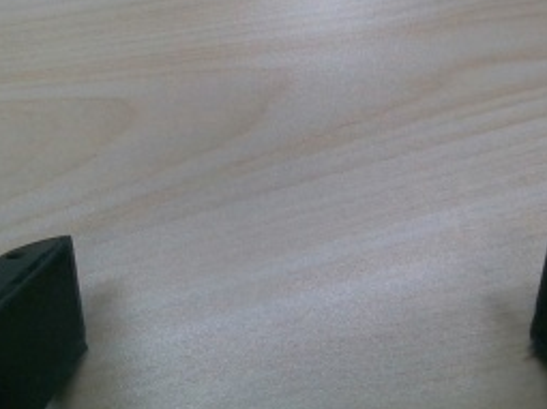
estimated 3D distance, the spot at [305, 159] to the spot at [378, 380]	5 cm
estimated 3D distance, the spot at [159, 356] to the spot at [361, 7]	12 cm
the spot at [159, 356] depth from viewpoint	9 cm
